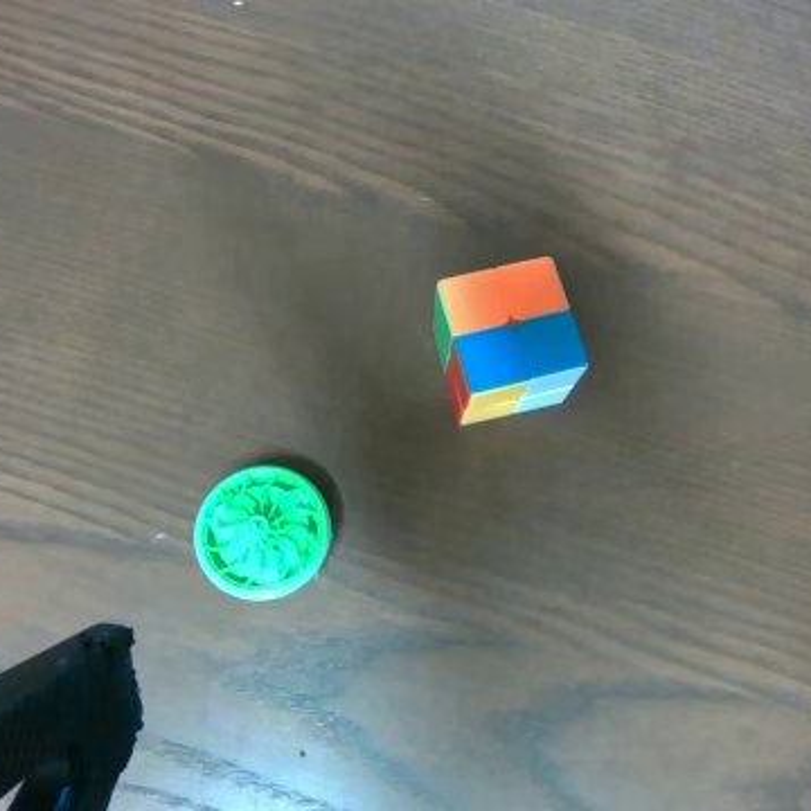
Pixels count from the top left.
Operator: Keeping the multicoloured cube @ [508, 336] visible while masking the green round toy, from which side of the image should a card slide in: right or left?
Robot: Left
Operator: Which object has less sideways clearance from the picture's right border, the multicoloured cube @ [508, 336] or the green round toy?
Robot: The multicoloured cube
